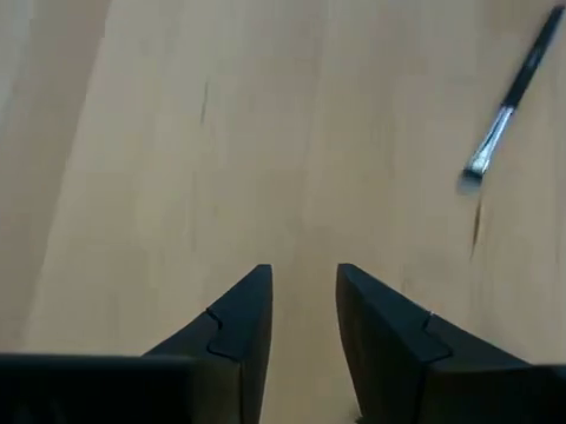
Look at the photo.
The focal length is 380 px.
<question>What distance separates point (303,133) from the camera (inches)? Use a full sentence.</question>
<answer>Measured from the camera, point (303,133) is 8.9in away.</answer>
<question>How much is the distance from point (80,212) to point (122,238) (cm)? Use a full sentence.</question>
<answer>A straight line from point (80,212) to point (122,238) would be 2.9cm long.</answer>
